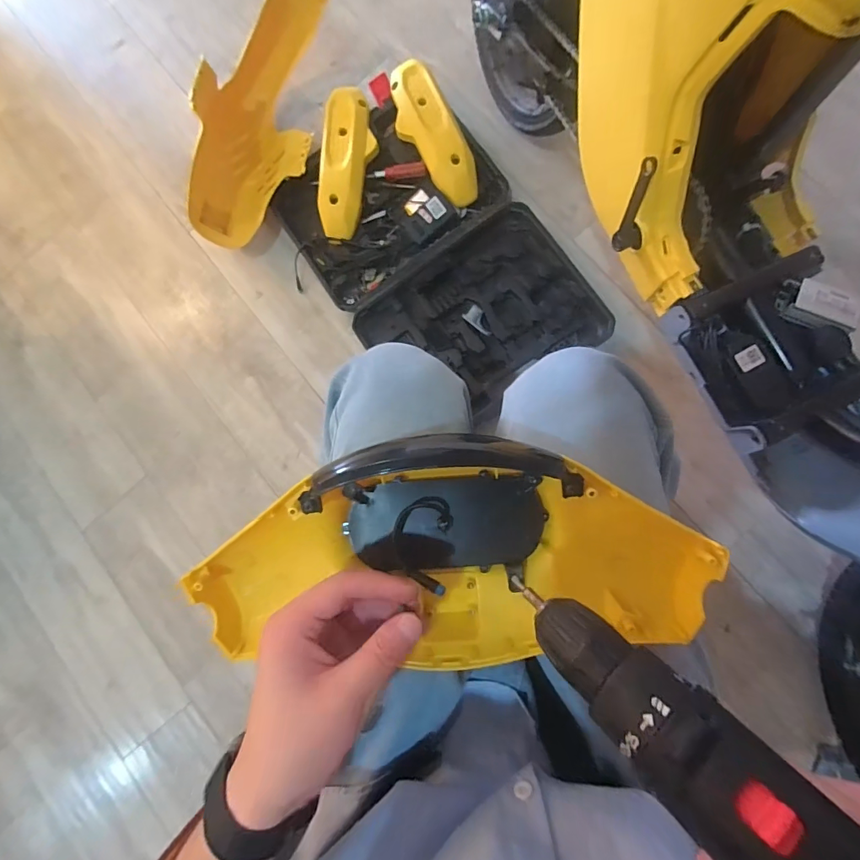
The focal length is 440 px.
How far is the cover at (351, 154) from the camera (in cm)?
89.4
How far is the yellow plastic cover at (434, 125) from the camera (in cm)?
86.5
